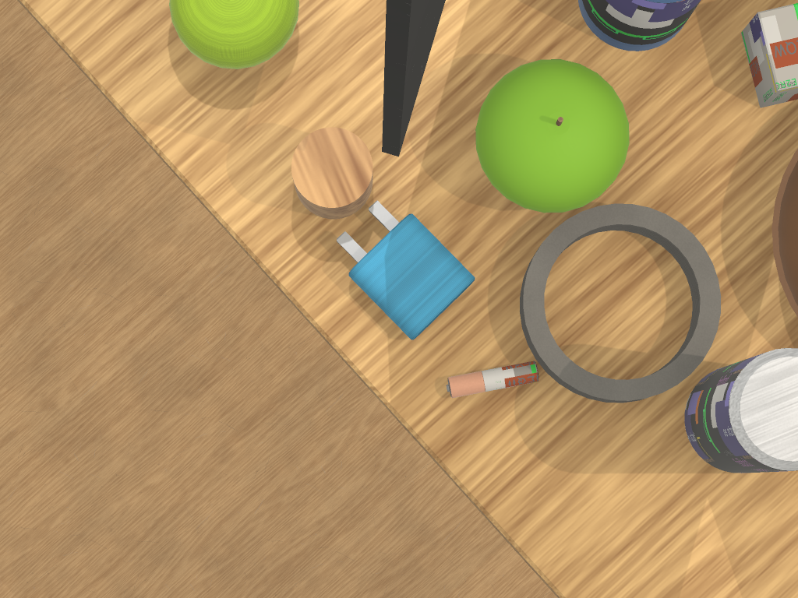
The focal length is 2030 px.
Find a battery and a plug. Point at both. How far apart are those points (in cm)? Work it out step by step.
Battery: at (492, 379), depth ≈ 99.6 cm
Plug: at (407, 272), depth ≈ 98.8 cm
Gap in the image plane ≈ 6.7 cm
Depth gap = 99.6 − 98.8 = 0.8 cm
Total distance = √(gap in the image plane² + depth gap²) = √(6.7² + 0.8²) = 6.7 cm
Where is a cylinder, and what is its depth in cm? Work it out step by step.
Pixel: (332, 173)
Opposite edges: (331, 127), (331, 218)
Span in pixels = 218 − 127 = 91 px
Real span ≈ 4.6 cm
Distance from the camera = focal length × real span ÷ span in pixels = 2030 × 4.6 ÷ 91 = 102.6 cm
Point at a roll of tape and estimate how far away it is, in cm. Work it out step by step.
Pixel: (683, 255)
Opposite edges: (524, 334), (715, 271)
Span in pixels = √((715 − 524)² + (334 − 271)²) = 201 px
Real span ≈ 9.8 cm
Distance from the camera = focal length × real span ÷ span in pixels = 2030 × 9.8 ÷ 201 = 99.0 cm
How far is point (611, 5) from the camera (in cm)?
95.9
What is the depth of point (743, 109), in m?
1.02
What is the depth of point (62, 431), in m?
1.85
